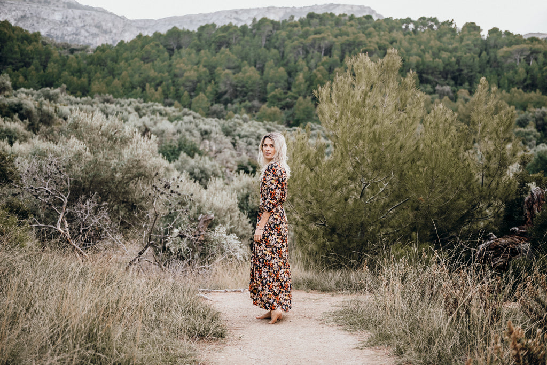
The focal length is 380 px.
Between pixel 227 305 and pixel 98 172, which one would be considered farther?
pixel 98 172

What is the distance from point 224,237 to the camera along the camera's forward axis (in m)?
8.41

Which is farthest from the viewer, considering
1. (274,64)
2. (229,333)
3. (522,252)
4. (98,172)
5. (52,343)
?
(274,64)

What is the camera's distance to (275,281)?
163 inches

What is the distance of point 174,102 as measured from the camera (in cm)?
4678

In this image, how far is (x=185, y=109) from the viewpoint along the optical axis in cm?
3678

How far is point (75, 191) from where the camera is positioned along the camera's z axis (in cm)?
891

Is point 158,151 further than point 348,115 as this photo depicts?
Yes

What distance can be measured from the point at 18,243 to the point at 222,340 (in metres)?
3.22

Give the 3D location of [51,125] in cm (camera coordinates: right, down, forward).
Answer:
(-982, -250, 1678)

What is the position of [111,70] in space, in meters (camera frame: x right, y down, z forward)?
(-22.01, -15.28, 51.69)

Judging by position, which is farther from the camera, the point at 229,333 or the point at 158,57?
the point at 158,57

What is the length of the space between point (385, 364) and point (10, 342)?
8.66 feet

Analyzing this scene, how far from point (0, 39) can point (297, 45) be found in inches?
1675

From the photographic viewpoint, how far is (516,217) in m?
6.73

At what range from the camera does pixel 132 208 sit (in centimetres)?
952

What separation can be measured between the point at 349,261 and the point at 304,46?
63.7 m

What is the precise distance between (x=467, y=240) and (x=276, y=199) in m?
3.58

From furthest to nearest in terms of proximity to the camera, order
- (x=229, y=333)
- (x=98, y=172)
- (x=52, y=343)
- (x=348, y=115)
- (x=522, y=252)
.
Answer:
1. (x=98, y=172)
2. (x=348, y=115)
3. (x=522, y=252)
4. (x=229, y=333)
5. (x=52, y=343)

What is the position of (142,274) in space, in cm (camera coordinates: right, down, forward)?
(-167, 117, 482)

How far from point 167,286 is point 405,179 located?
439 centimetres

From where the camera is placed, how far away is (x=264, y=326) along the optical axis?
13.5 feet

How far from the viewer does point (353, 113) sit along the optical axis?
6574 mm
